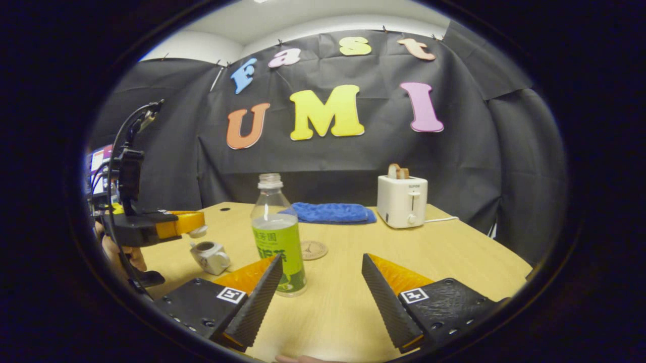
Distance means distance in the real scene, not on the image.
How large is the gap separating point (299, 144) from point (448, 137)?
27.86 inches

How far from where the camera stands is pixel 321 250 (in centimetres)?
35.5

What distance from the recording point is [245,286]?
0.079m

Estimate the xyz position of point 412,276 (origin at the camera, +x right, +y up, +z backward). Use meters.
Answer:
(0.063, -0.074, -0.087)

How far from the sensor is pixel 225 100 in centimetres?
95.4

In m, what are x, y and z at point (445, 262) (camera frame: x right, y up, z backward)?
(0.246, -0.177, -0.224)

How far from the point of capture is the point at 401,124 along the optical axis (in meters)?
0.600

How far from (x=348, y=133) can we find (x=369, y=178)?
245 millimetres

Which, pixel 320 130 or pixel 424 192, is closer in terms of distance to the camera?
pixel 424 192

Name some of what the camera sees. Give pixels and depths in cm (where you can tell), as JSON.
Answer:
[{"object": "teapot lid", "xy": [198, 231]}, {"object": "small white teapot", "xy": [209, 256], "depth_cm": 20.9}, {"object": "folded blue cloth", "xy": [330, 213], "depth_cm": 59.2}, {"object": "white toaster", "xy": [402, 200], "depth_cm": 41.7}, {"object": "bottle", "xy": [277, 237], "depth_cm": 17.7}]

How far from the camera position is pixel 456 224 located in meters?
0.381

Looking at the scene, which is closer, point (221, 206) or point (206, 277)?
point (206, 277)

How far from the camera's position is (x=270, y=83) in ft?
2.681

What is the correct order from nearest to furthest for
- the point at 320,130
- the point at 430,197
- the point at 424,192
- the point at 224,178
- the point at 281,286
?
the point at 281,286
the point at 424,192
the point at 430,197
the point at 320,130
the point at 224,178

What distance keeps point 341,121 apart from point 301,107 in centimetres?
23.9

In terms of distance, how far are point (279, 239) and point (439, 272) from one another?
11.36 inches

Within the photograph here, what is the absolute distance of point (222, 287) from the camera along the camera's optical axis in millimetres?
64

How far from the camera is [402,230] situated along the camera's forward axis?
42.7cm
